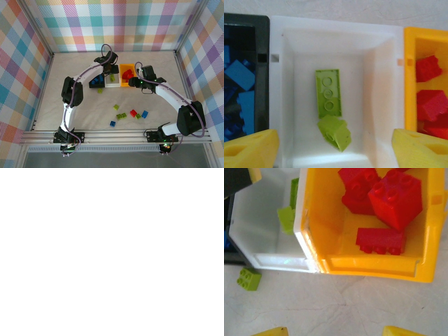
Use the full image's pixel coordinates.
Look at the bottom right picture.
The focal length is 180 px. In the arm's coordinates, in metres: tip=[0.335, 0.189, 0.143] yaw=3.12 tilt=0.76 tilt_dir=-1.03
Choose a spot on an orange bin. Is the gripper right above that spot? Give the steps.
Orange bin: pixel (370, 268)
Going straight down, the gripper lands at: (385, 314)
Offset right in the image ≈ -0.004 m
Offset up in the image ≈ 0.050 m
Image right, in the arm's axes = (cos(yaw), sin(yaw)) = (cos(3.12), sin(3.12)) = (-1.000, 0.022)
Image up, in the arm's axes = (-sin(yaw), cos(yaw)) = (-0.022, -1.000)
Move = offset right * image right + offset up * image up = -0.004 * (-1.000, 0.022) + 0.050 * (-0.022, -1.000) = (0.003, -0.050) m
Target = tip + move = (0.335, 0.189) + (0.003, -0.050) = (0.338, 0.139) m
Length of the move = sqrt(0.003^2 + (-0.050)^2) = 0.050 m
Lined up (within 0.02 m)? 0.050 >= 0.02, so no
